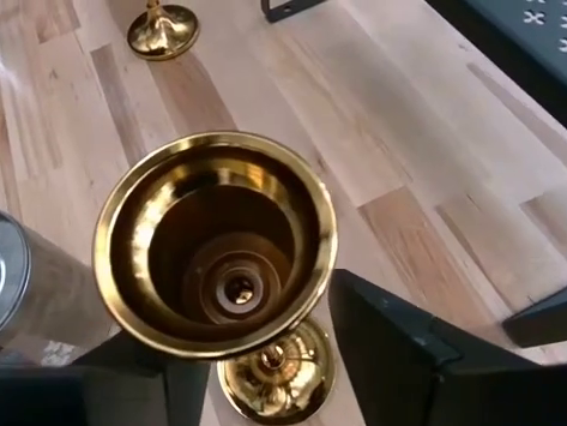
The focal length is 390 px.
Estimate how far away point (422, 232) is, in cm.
24.3
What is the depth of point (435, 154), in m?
0.264
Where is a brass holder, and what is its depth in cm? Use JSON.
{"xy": [215, 238], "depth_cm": 9.2}
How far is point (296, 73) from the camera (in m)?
0.312
